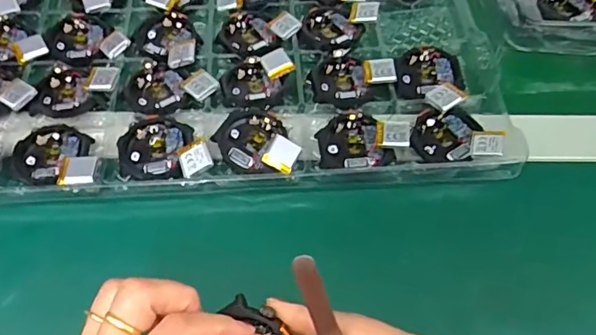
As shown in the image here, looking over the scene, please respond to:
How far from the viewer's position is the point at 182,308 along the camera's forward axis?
223mm

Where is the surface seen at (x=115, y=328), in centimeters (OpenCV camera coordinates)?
(-7.6, 6.8, 20.9)

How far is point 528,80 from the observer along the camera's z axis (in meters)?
0.482

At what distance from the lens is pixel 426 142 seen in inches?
14.41

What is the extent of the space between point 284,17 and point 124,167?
0.180m

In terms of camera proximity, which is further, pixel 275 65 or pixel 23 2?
pixel 23 2

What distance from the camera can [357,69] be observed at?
15.59 inches

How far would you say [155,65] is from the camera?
0.394 m

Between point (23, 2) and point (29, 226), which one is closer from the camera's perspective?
point (29, 226)

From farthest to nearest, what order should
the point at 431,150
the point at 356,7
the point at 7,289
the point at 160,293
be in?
the point at 356,7
the point at 431,150
the point at 7,289
the point at 160,293

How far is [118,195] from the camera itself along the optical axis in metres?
0.338

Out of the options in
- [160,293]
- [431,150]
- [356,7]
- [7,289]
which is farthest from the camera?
[356,7]

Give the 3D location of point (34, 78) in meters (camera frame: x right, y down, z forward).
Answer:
(-0.203, -0.068, 0.386)

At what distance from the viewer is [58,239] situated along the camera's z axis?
32.9cm

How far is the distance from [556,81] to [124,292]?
1.401 feet

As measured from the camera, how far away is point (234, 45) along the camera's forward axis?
0.417 meters

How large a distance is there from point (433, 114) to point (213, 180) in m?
0.166

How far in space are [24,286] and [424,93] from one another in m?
0.306

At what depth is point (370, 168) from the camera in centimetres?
35.4

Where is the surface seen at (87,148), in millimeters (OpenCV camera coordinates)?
(-147, -13, 350)

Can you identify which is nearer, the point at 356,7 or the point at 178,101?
the point at 178,101

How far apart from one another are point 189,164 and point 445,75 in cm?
20.8

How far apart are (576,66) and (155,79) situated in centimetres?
36.9
